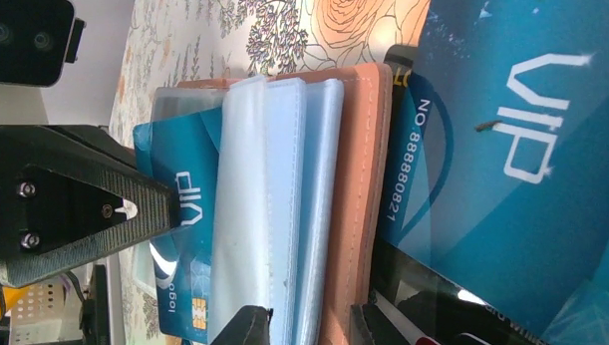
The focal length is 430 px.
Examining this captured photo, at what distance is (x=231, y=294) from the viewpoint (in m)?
0.129

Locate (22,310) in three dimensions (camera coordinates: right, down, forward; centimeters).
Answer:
(-49.4, 24.2, 74.2)

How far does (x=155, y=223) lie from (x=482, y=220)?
12.7cm

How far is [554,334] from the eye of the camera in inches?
2.47

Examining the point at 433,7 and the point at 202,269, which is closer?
the point at 433,7

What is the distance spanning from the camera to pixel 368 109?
9.0 cm

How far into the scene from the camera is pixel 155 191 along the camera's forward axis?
16.3 centimetres

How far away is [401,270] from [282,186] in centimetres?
3.4

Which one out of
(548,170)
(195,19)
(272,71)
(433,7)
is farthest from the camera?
(195,19)

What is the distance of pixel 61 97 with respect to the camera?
0.522 metres

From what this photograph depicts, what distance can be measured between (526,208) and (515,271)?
0.034 feet

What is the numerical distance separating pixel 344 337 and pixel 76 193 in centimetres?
14.6

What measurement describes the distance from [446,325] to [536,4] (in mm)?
59

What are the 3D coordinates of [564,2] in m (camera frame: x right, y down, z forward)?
(0.041, -0.027, 0.066)

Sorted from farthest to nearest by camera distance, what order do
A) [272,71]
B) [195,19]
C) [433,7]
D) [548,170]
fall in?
[195,19] > [272,71] > [433,7] > [548,170]

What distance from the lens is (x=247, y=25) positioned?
0.584ft

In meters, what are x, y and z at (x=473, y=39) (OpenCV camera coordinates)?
(0.032, -0.025, 0.080)

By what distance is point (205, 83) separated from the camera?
20.4cm

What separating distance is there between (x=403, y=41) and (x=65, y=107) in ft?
1.785

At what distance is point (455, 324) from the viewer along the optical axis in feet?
0.257

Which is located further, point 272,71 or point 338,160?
point 272,71

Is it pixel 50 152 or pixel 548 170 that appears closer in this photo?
pixel 548 170

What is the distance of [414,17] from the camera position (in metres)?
0.096
